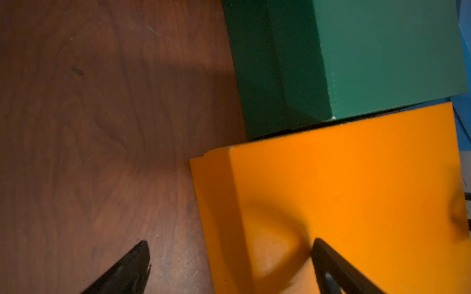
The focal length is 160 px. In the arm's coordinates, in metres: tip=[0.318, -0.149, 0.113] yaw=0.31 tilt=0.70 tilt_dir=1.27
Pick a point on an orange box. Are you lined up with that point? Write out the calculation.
Orange box: at (357, 177)
Spot straight below the gripper: (233, 241)
Error right in the picture ≈ 0.086 m
Error up in the picture ≈ 0.033 m
Picture right, in the arm's axes = (cos(yaw), sin(yaw)) = (cos(0.31), sin(0.31)) = (0.952, 0.305)
Picture up, in the arm's axes = (-sin(yaw), cos(yaw)) = (-0.305, 0.952)
Move = error right * picture right + error up * picture up = 0.086 * (0.952, 0.305) + 0.033 * (-0.305, 0.952) = (0.072, 0.058) m
Goal = tip + move = (0.318, -0.149) + (0.072, 0.058) = (0.390, -0.091) m
Distance to move = sqrt(0.072^2 + 0.058^2) = 0.092 m
Lined up (within 0.02 m)? 0.092 >= 0.02, so no
